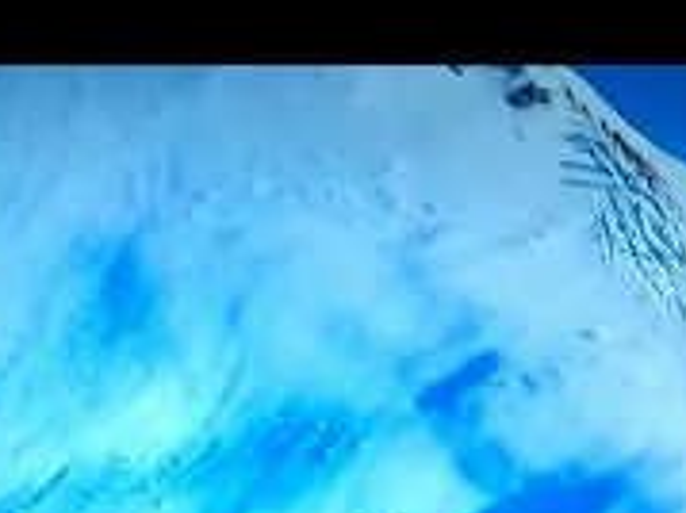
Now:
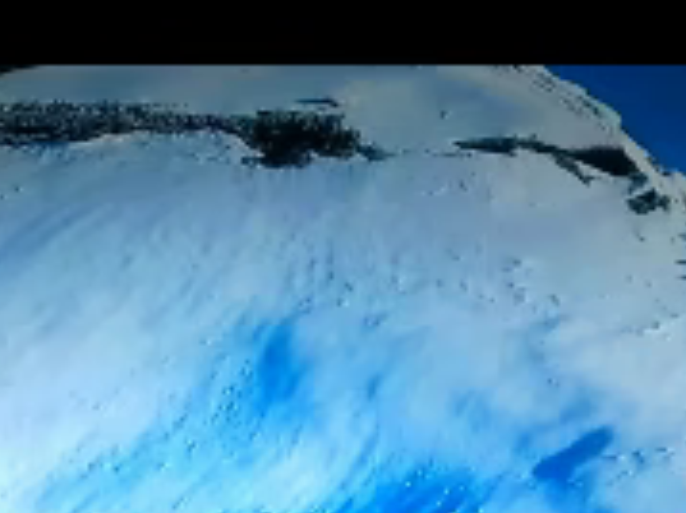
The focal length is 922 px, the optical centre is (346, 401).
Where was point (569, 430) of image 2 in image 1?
[452, 356]
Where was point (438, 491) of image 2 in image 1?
[313, 427]
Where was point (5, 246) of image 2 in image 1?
out of view
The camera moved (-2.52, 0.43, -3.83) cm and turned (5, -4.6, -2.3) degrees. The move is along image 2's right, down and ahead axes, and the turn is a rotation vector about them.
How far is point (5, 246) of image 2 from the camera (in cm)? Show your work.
In image 1: out of view, so can't triangulate
Depth by eye ≈ 48.8 cm
